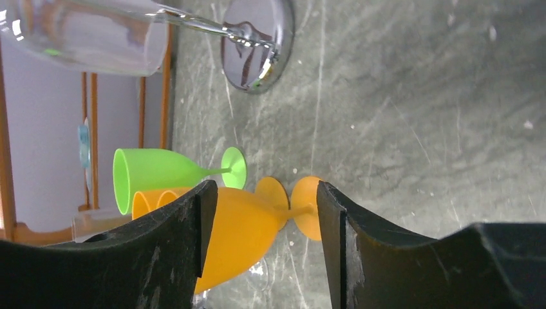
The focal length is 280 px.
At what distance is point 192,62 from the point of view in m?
0.55

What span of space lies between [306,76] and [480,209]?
0.697ft

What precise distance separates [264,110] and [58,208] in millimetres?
648

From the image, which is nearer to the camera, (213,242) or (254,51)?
(213,242)

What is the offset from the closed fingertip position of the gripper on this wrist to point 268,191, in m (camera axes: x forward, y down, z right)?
(0.236, 0.034, -0.008)

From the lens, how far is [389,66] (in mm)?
250

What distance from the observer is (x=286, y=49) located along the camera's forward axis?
34.0cm

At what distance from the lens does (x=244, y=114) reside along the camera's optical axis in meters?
0.42

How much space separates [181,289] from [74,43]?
17.6 cm

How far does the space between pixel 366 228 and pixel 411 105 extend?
18.7cm

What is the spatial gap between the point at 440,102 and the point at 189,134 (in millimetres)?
474

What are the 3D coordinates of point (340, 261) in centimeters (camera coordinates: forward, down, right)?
(9.4, 3.6, 2.1)

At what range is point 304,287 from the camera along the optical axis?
1.127ft

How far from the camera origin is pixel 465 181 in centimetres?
20.8

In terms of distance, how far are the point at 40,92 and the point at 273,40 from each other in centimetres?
72.5

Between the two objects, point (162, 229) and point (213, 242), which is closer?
point (162, 229)

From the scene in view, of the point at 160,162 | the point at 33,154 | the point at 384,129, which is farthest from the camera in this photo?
the point at 33,154

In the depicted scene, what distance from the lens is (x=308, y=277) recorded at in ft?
1.11

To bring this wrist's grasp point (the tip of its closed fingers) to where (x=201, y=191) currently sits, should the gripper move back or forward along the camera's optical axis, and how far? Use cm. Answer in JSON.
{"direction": "back", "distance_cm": 2.5}

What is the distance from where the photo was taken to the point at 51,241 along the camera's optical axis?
546 mm

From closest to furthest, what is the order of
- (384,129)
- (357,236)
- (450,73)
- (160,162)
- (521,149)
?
(357,236), (521,149), (450,73), (384,129), (160,162)

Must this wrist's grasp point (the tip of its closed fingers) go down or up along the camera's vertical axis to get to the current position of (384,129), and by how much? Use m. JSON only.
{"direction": "up", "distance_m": 0.040}

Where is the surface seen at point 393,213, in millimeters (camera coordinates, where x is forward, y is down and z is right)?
(253, 55, 105)

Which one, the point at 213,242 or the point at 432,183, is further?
the point at 432,183

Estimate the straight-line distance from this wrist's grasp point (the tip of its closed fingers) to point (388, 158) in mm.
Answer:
150

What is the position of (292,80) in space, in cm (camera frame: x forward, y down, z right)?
(34.3, -9.0, 1.8)

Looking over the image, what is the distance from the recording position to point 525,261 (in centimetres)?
3.2
